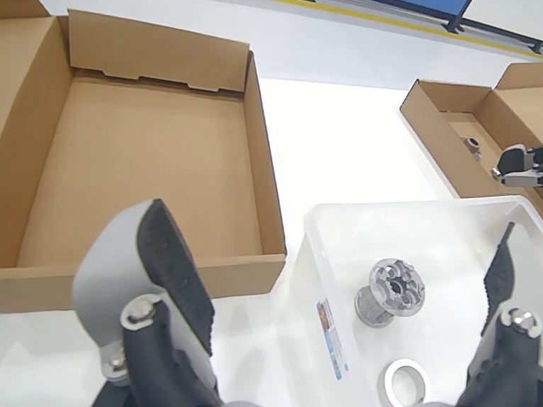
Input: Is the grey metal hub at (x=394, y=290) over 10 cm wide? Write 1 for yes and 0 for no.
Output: 0
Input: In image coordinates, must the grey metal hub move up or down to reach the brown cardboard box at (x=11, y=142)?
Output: up
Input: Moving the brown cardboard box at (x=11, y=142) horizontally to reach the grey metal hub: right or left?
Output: right
